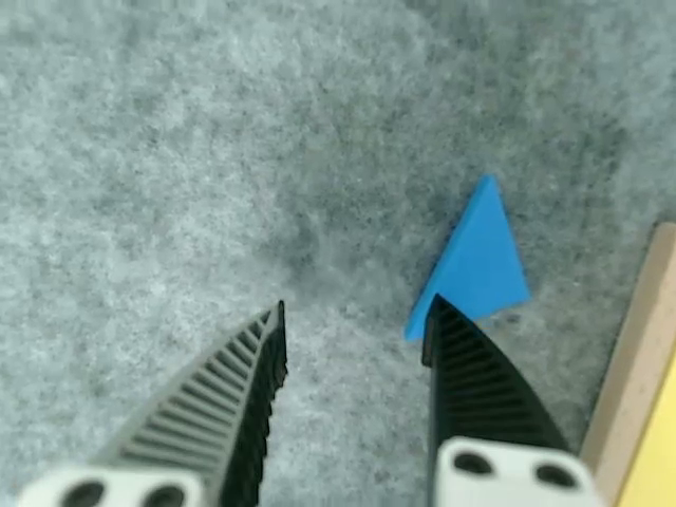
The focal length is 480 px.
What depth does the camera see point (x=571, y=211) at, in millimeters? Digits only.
130

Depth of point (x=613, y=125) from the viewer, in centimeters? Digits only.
12.4

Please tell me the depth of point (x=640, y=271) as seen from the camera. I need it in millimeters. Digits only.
135

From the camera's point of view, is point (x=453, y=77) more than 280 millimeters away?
no

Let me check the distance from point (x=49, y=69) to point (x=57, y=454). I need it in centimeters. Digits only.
10.9

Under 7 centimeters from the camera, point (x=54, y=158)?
no

